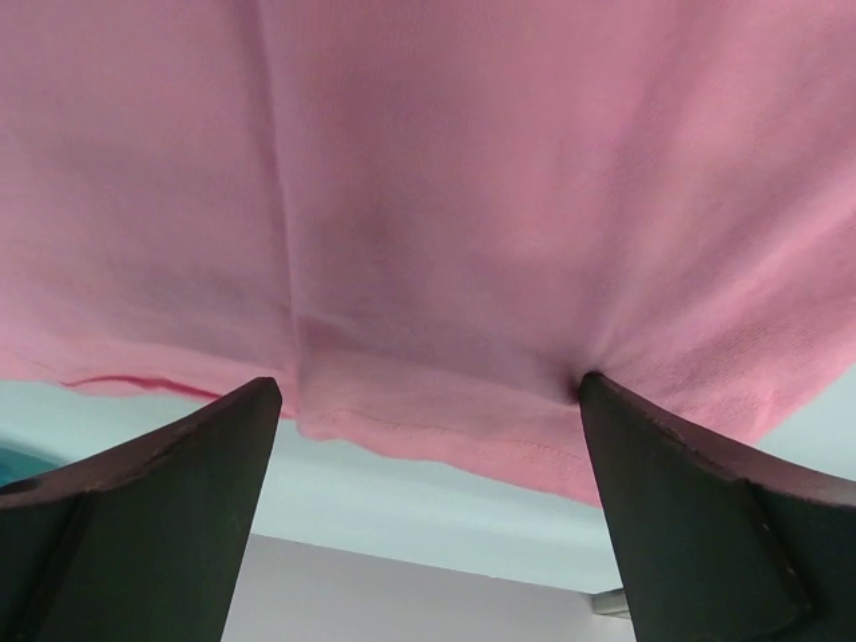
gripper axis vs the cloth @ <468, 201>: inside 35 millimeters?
no

